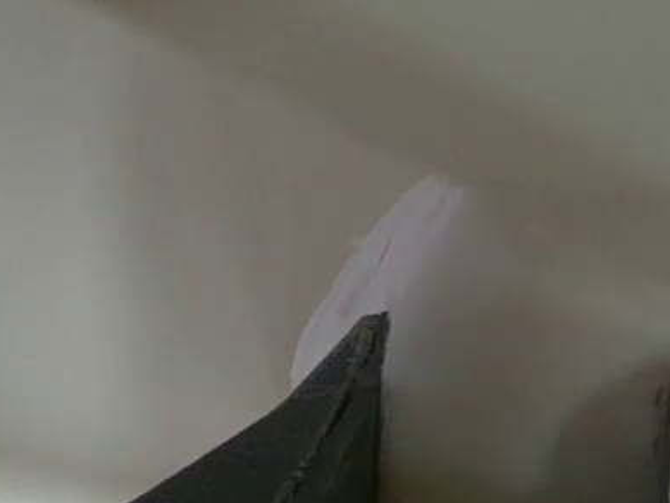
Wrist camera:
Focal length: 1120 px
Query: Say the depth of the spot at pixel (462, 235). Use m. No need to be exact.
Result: 0.12 m
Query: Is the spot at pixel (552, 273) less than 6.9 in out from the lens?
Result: yes
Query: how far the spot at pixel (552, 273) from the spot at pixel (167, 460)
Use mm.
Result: 126 mm
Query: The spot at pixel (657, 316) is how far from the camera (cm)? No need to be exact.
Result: 12 cm
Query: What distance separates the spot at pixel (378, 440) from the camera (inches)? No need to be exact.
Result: 5 in
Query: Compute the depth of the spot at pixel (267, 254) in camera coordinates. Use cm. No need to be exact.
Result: 25 cm
